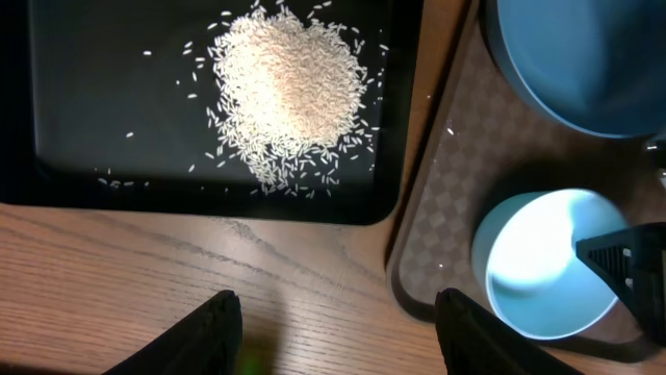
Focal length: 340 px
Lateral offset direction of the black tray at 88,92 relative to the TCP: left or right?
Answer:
left
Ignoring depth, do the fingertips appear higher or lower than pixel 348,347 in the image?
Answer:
higher
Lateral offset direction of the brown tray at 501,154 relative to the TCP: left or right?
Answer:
right
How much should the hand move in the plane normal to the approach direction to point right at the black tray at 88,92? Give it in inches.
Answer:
6.9 to the left, 1.1 up
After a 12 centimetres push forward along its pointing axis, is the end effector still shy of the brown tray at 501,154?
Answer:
yes
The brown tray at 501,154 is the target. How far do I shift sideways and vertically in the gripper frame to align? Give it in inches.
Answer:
5.5 to the right, 1.1 down
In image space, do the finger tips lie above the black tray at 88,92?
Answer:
no
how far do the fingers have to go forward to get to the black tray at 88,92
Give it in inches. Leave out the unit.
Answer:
6.8
